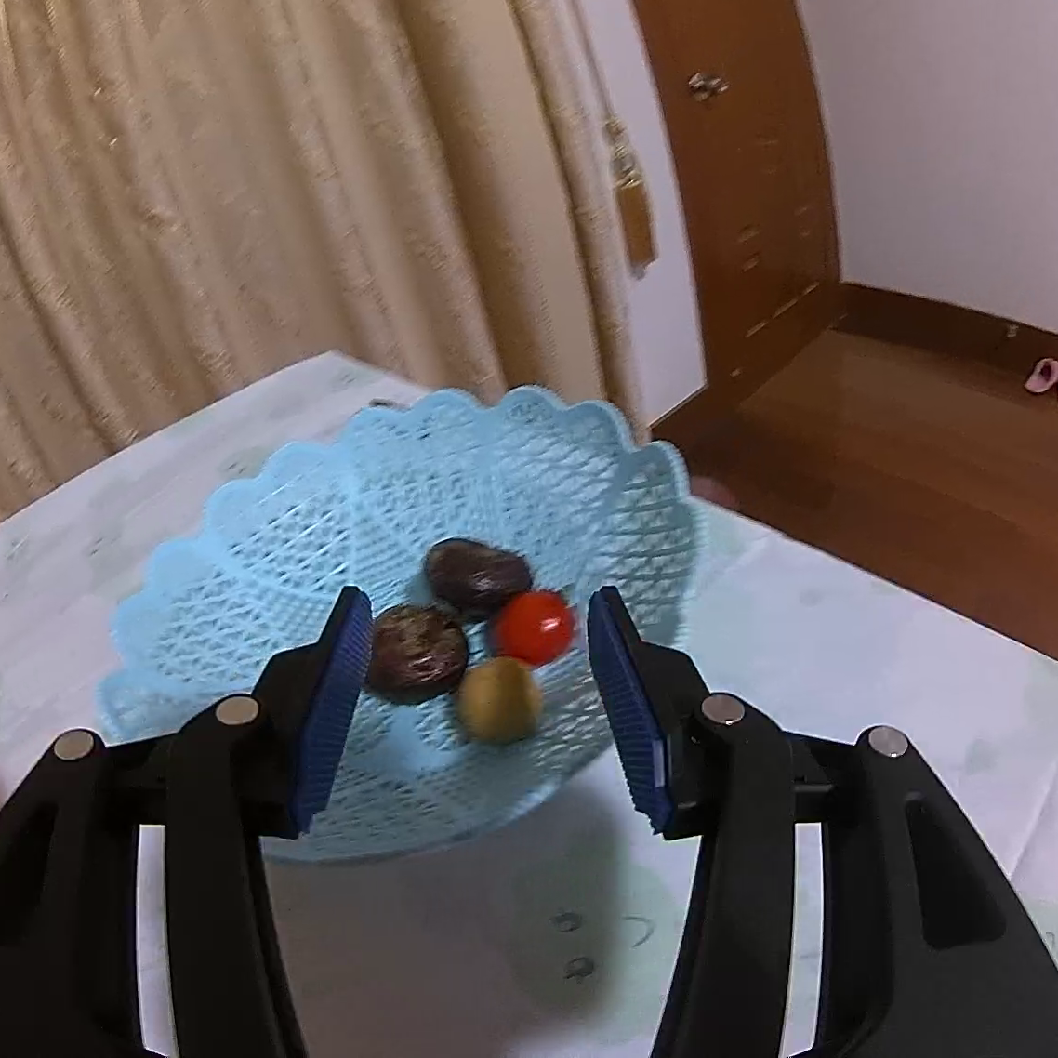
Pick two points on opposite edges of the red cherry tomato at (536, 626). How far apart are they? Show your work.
True span ≈ 2.5 cm
Edge pixels: (500, 613), (571, 639)
Span in the image = √((571 - 500)² + (639 - 613)²) = 76 px
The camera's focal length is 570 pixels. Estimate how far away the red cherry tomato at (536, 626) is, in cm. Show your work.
Depth = focal length × true span / span in the image = 570 × 2.5 / 76 = 18.8 cm
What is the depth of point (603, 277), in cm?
93.1
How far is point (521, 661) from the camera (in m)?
0.174
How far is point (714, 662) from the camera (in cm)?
17.3
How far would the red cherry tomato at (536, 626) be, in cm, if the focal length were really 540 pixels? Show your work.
Depth = focal length × true span / span in the image = 540 × 2.5 / 76 = 17.8 cm
